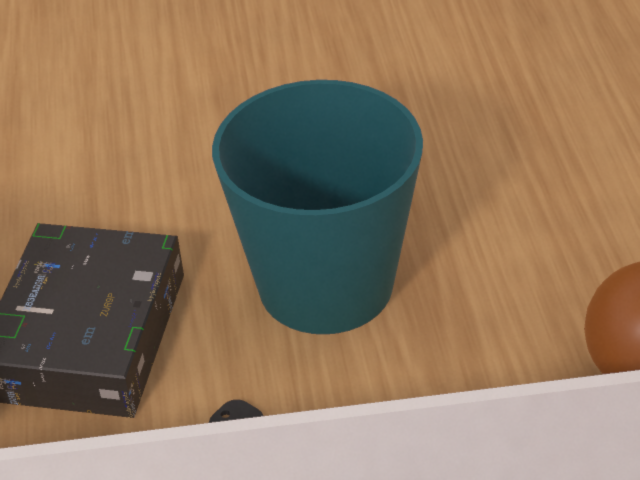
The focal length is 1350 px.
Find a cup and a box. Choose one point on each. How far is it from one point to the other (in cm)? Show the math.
Cup: pixel (320, 170), depth ≈ 61.6 cm
Box: pixel (86, 318), depth ≈ 57.3 cm
Difference in the image plane ≈ 11.9 cm
Depth difference = 61.6 - 57.3 = 4.3 cm
Straight-line distance = sqrt(difference in the image plane^2 + depth difference^2) = sqrt(11.9^2 + 4.3^2) = 12.7 cm
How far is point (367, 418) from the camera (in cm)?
46.9
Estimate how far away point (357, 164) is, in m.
0.609
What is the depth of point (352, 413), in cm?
46.8
